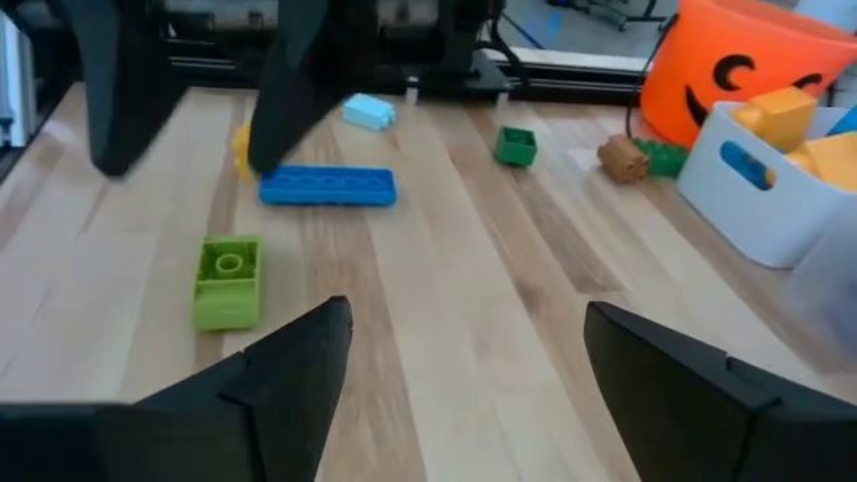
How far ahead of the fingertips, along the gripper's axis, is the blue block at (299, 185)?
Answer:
21.1 cm
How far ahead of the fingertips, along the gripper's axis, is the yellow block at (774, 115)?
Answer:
29.0 cm
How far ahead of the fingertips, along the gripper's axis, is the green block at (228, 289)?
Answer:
10.7 cm
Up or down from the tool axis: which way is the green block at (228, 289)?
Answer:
Down
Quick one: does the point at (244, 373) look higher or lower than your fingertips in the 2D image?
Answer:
Lower
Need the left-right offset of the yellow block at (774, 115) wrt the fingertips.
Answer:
28.6 cm to the right
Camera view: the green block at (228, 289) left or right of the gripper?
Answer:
Left
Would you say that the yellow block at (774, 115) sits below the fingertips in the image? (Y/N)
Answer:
N
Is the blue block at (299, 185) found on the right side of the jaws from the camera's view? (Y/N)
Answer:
N
